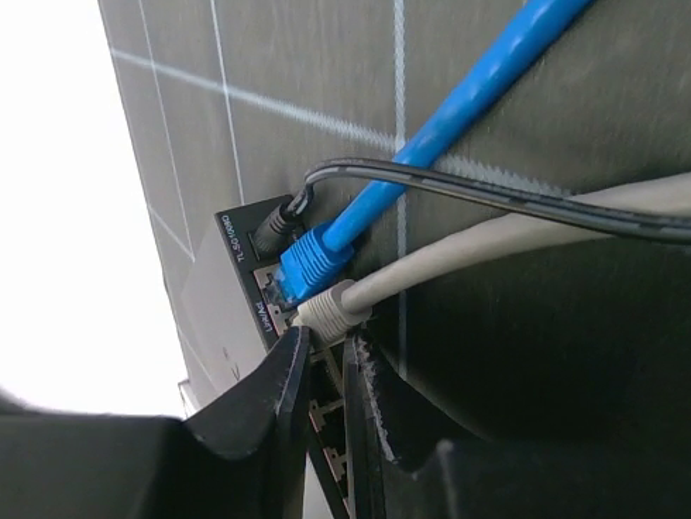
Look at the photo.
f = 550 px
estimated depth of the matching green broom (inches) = not visible
grey plug position in the image = <339, 309>
distance from camera to the blue plug (inches) = 5.3
depth difference (the spot at <236, 20> farther than the spot at <361, 141>) (inches) = 1.7
depth to the black round plug (inches) = 6.0
